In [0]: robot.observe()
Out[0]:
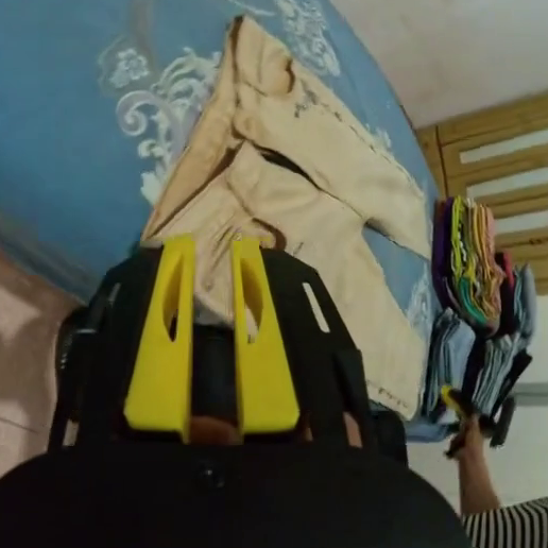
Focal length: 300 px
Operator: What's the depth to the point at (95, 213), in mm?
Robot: 249
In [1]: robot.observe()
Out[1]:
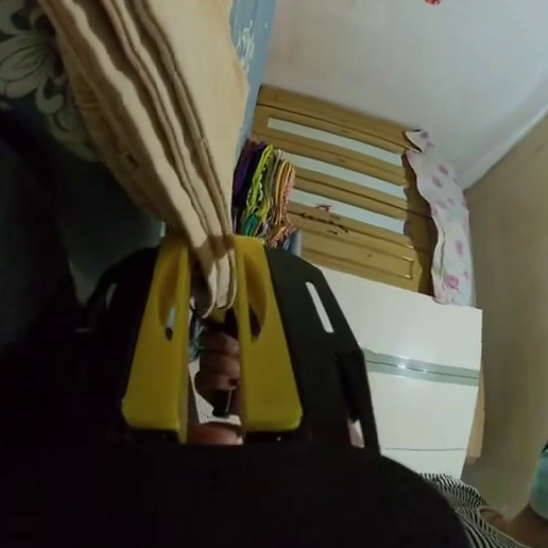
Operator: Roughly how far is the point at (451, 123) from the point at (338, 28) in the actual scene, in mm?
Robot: 1593
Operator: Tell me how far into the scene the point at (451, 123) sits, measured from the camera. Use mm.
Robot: 2776
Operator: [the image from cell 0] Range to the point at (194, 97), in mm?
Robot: 345
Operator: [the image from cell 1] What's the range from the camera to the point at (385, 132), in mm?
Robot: 3012
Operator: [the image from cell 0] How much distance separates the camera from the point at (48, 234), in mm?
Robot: 229
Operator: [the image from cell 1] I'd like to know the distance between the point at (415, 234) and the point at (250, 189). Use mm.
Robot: 2010
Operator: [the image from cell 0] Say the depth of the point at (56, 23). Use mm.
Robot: 197
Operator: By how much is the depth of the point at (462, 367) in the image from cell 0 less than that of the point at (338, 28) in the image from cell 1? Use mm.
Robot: 982
